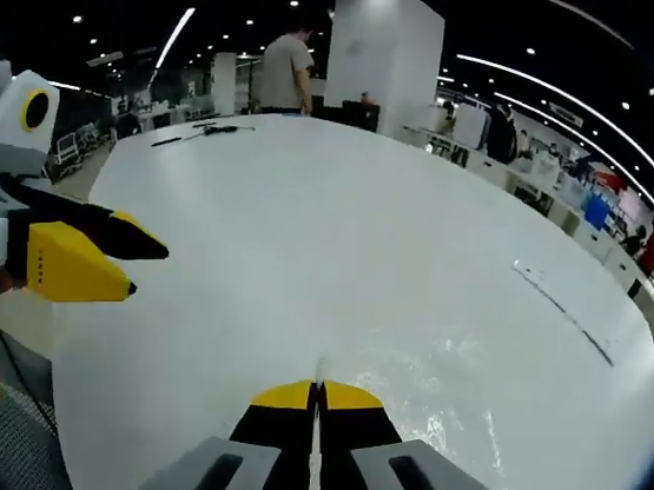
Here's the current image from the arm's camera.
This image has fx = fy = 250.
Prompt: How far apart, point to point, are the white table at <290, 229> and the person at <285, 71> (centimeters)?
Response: Somewhere around 194.8 cm.

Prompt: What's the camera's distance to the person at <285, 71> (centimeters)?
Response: 163.9 cm or so.

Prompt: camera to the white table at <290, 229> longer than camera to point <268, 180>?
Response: no

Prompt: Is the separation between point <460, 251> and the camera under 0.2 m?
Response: no

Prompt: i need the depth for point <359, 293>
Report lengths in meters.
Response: Around 0.235 m.

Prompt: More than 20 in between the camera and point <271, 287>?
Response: no

